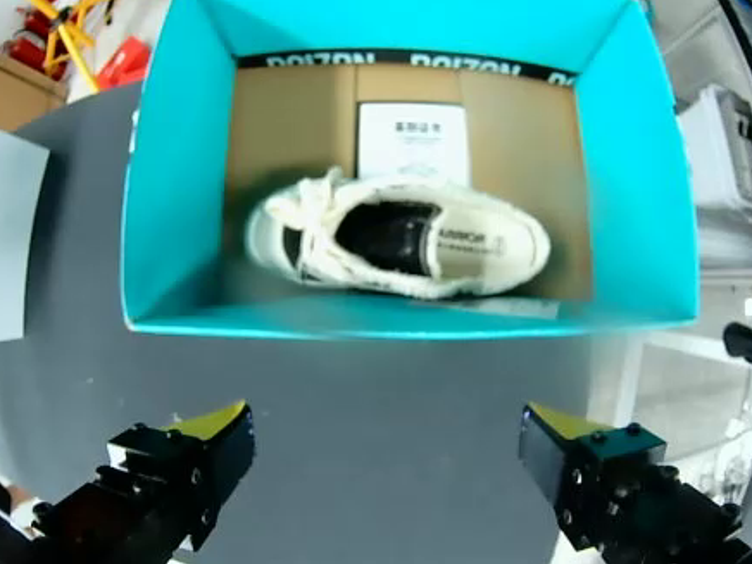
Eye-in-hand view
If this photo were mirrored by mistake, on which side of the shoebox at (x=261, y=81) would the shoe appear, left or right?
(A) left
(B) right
(A) left

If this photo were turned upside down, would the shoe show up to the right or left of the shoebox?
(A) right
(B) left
(B) left

